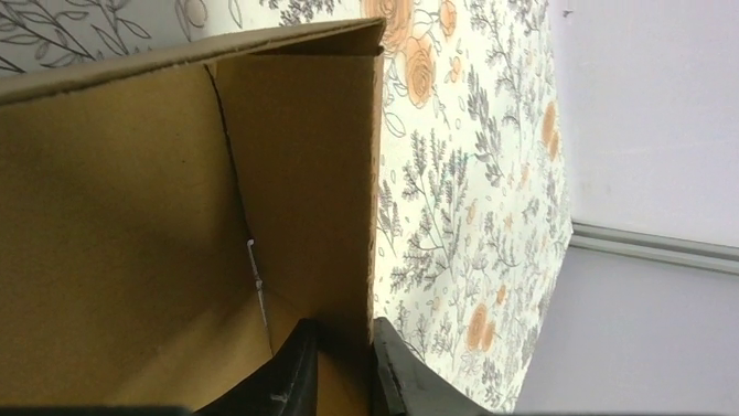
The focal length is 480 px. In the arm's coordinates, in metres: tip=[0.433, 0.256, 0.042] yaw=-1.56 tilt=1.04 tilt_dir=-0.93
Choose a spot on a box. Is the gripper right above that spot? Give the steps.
Box: at (72, 214)
Where the gripper would land: (276, 306)
Offset right in the image ≈ -0.060 m
Offset up in the image ≈ 0.044 m
Image right, in the arm's axes = (cos(yaw), sin(yaw)) = (cos(-1.56), sin(-1.56)) = (0.011, -1.000)
Image up, in the arm's axes = (-sin(yaw), cos(yaw)) = (1.000, 0.011)
Move = offset right * image right + offset up * image up = -0.060 * (0.011, -1.000) + 0.044 * (1.000, 0.011) = (0.043, 0.060) m
Target = tip + move = (0.433, 0.256) + (0.043, 0.060) = (0.476, 0.316) m
Distance to move = sqrt(0.043^2 + 0.060^2) = 0.074 m
Lined up (within 0.02 m)? 0.074 >= 0.02, so no
